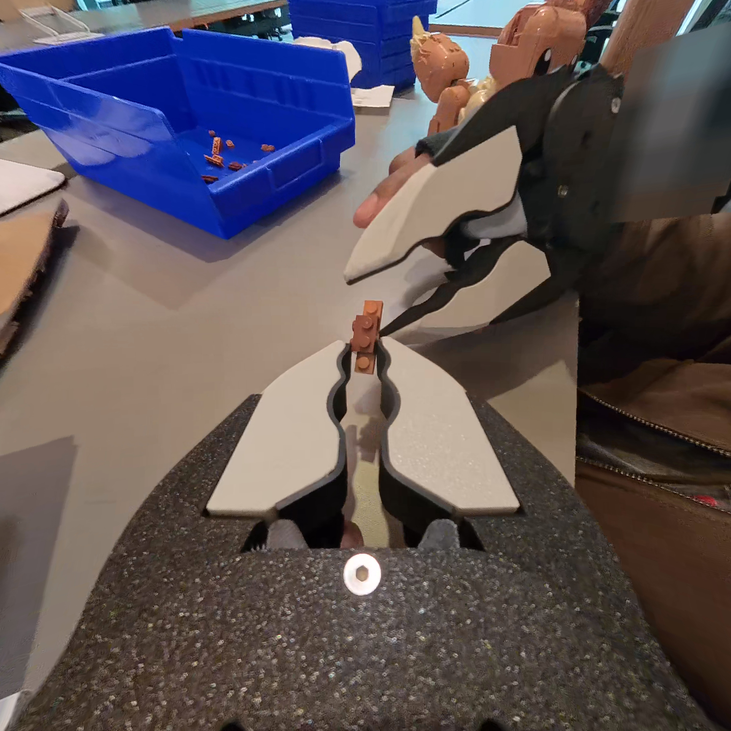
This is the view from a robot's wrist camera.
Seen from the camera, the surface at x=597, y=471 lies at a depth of 7 in.
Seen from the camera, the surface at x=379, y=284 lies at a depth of 10 in.
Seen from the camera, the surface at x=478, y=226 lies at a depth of 6 in.
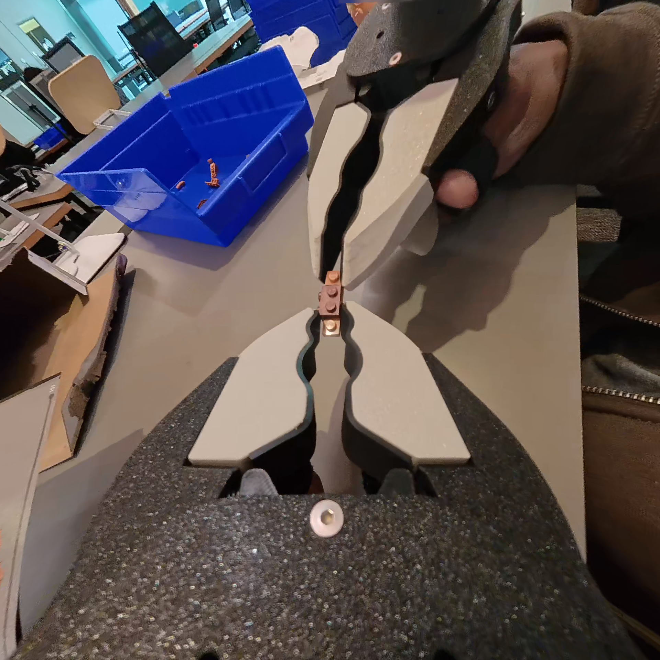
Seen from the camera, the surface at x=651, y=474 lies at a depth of 5 in.
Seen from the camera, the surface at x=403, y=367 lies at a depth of 4 in.
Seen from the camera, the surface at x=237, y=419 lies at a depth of 3 in.
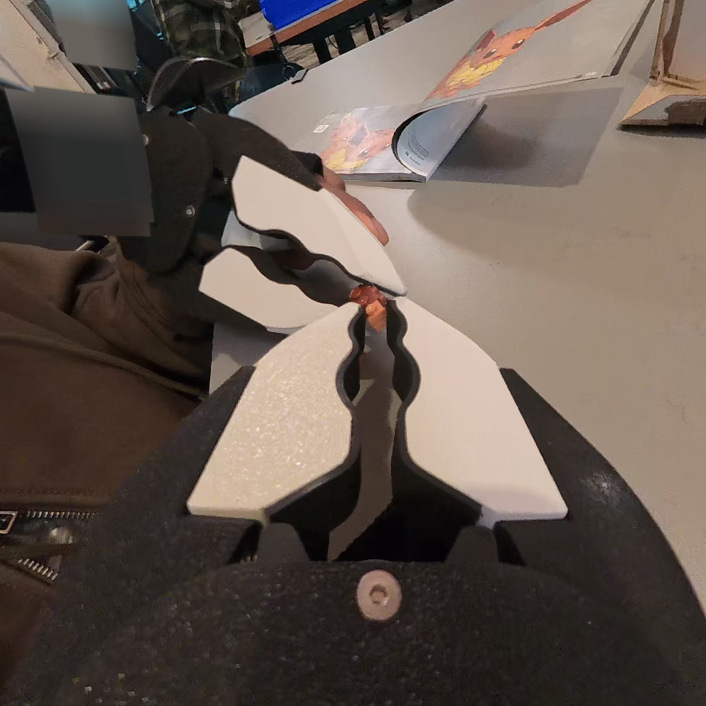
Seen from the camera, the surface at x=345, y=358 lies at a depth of 4 in.
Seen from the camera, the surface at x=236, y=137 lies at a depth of 7 in.
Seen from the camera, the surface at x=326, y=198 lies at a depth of 6 in.
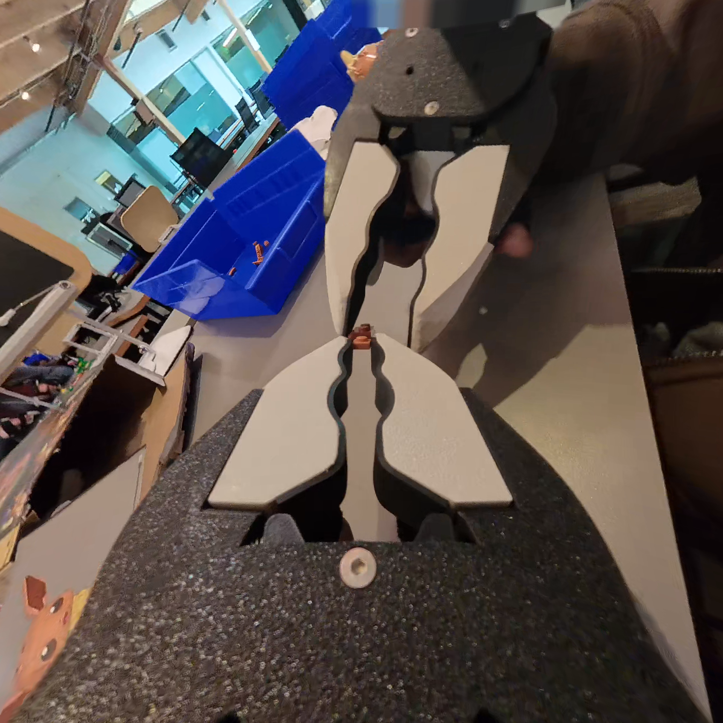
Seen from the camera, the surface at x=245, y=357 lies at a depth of 14 in.
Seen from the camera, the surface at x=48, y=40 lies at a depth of 179 in.
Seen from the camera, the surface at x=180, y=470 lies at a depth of 3 in.
